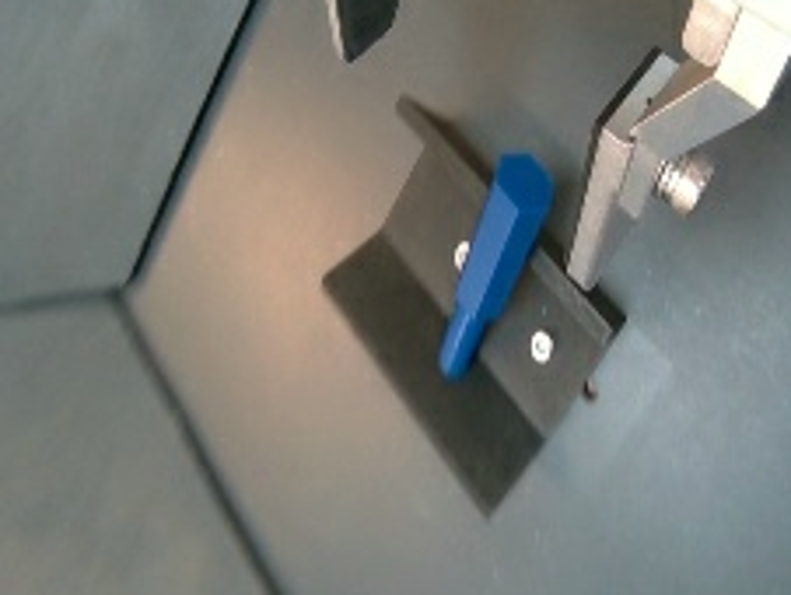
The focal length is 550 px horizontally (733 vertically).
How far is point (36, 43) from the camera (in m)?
0.33
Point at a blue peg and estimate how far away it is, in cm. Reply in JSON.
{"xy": [519, 201], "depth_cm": 18.7}
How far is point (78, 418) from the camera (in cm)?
35.9
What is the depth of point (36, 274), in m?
0.38
